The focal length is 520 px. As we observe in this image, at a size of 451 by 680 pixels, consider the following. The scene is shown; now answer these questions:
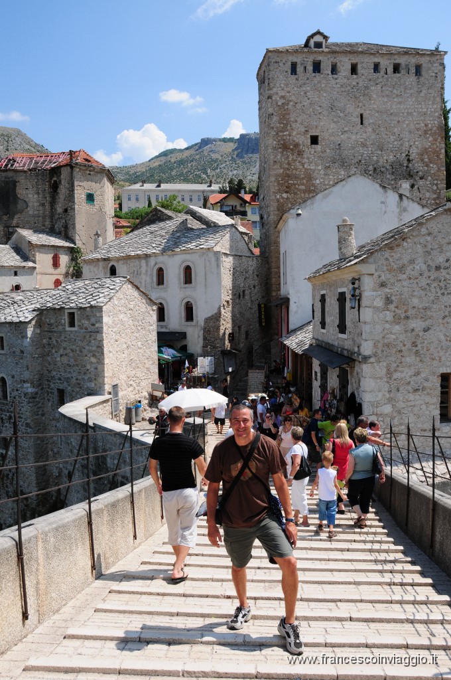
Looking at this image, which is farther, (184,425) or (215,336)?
(215,336)

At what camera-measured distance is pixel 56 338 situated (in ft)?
67.2

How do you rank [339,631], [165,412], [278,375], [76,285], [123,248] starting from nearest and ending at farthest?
[339,631] → [165,412] → [76,285] → [278,375] → [123,248]

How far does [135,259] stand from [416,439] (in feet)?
71.8

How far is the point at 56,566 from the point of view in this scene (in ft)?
16.8

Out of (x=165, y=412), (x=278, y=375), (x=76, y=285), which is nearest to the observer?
(x=165, y=412)

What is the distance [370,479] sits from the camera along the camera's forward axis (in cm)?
800

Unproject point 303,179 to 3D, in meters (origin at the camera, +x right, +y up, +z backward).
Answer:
(5.10, 10.48, -34.31)

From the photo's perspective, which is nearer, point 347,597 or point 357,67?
point 347,597

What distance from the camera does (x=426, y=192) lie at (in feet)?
116

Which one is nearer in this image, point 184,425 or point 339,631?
point 339,631

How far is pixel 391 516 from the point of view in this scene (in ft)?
28.7

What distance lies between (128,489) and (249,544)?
3.06 metres

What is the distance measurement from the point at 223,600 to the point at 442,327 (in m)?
10.6

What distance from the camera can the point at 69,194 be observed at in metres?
40.8

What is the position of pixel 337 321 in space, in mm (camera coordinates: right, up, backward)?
(3456, 561, -16125)

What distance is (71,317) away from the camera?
19.9 m

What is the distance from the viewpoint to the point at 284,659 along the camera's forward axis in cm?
414

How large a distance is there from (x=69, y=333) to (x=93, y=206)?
24.5m

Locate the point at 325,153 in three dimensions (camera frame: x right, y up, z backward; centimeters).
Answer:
(655, 1226, -3444)

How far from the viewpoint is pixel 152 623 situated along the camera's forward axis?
15.6ft

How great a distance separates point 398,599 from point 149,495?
392 cm

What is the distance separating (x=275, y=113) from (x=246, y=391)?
59.5ft
